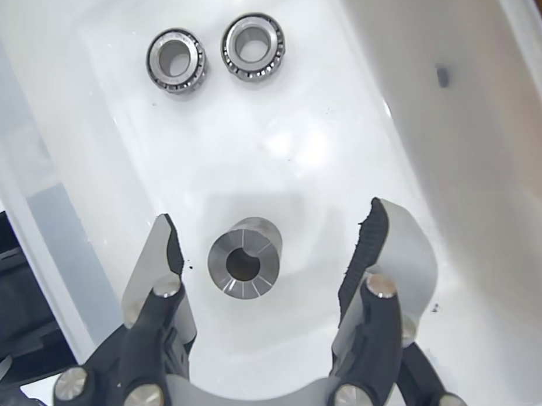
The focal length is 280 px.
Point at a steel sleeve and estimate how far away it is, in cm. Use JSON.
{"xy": [245, 265], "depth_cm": 14.1}
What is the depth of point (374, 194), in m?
0.177
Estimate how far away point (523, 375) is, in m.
0.150
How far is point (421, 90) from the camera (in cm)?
13.8
